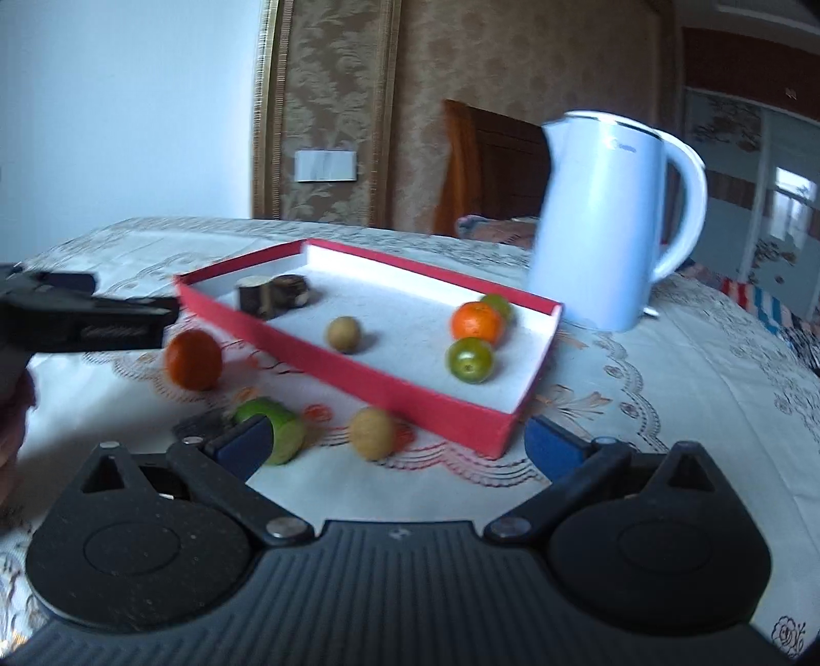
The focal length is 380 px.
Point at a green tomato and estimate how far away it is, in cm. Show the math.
Pixel: (496, 302)
Endpoints: (486, 294), (512, 315)
Size in the image = √((512 - 486)² + (315 - 294)²) = 33 px
Real size ≈ 3.0 cm
Distance from the camera = focal length × real size / size in the image = 380 × 3.0 / 33 = 34.5 cm
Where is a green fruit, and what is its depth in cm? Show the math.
Pixel: (471, 361)
Endpoints: (446, 360), (493, 360)
Size in the image = 493 - 446 = 47 px
Real size ≈ 3.3 cm
Distance from the camera = focal length × real size / size in the image = 380 × 3.3 / 47 = 26.7 cm
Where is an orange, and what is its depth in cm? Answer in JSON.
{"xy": [192, 354], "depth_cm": 21.7}
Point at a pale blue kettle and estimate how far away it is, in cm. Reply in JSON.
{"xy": [596, 259], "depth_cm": 36.2}
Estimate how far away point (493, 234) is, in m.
1.123
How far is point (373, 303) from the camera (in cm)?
38.2
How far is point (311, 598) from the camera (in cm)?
4.0
